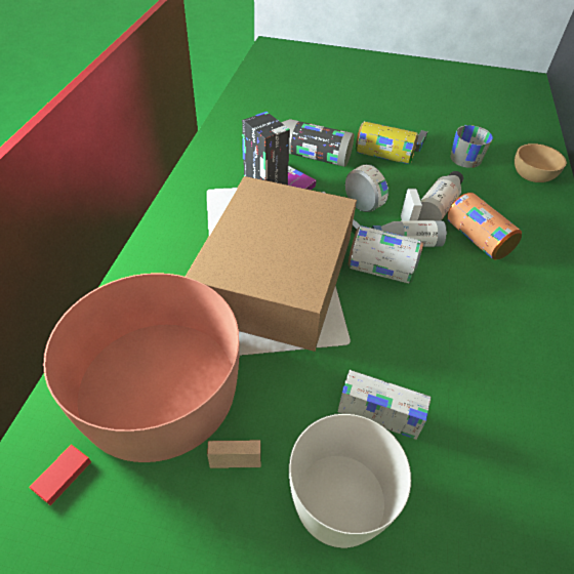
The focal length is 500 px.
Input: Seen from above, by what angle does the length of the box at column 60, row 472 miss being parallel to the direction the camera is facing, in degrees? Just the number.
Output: 31
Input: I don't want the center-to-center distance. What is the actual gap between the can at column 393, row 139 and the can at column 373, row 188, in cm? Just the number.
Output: 11.9
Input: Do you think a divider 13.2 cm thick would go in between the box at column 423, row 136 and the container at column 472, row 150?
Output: nope
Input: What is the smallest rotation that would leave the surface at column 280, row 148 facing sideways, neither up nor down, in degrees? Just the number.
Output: 0
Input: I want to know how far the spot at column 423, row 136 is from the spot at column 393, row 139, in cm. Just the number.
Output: 12.1
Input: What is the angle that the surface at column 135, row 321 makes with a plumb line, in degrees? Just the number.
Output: 8
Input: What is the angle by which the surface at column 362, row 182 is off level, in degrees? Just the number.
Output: 89
